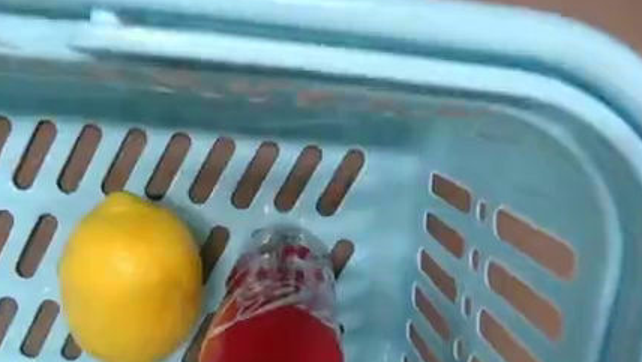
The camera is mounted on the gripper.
Is the yellow fruit @ (129, 266) farther from the right or left edge of the photo? right
Where should a robot be, right or left of the blue basket @ (512, 184), to pull it away from the side edge of the picture it's nearest? left
To swap the places of the red bottle @ (272, 361) and the yellow fruit @ (129, 266), which way in the image must the yellow fruit @ (129, 266) move, left or right? right
Reading the picture upward from its lower edge, which comes last, the red bottle @ (272, 361) or the yellow fruit @ (129, 266)? the yellow fruit
